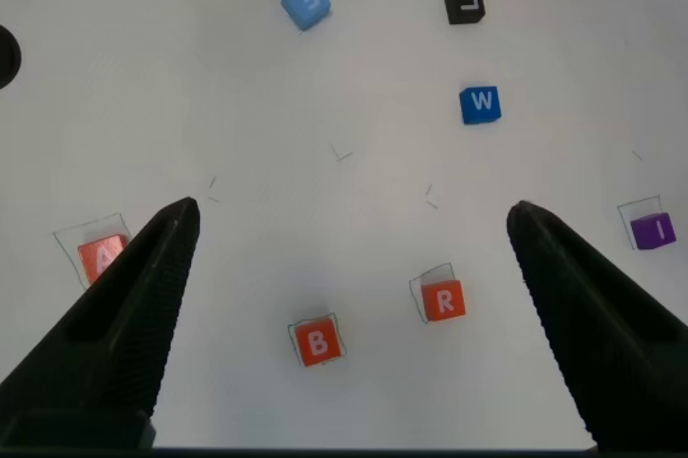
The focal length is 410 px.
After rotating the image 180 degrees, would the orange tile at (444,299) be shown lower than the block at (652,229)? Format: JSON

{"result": "no"}

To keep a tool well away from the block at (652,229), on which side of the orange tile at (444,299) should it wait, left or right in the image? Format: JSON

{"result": "left"}

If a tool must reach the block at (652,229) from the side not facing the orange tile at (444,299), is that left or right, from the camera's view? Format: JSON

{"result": "right"}

